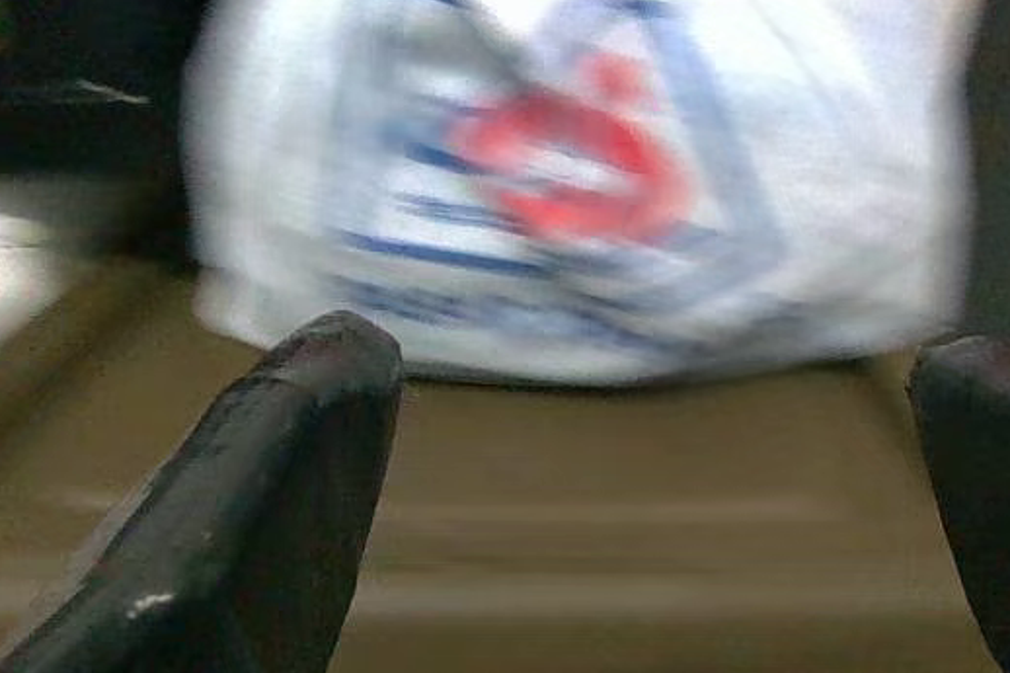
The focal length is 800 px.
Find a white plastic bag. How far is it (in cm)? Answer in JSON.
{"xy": [583, 123], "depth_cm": 26.8}
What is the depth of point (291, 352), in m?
0.079
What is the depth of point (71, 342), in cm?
30.5
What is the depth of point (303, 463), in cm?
6.8
